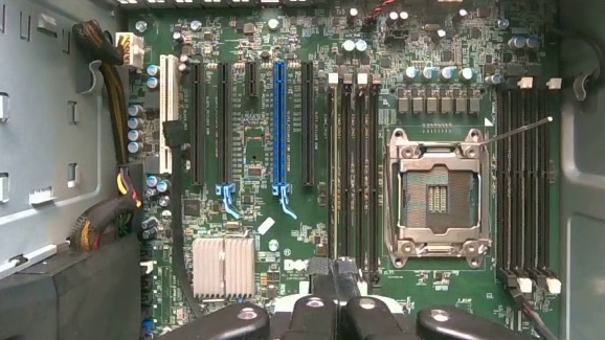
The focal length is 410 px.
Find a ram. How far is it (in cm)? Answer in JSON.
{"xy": [333, 178], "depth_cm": 30.7}
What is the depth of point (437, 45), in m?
0.308
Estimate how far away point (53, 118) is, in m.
0.236
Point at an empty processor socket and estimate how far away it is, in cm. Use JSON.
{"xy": [434, 193], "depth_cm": 30.4}
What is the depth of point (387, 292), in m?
0.307
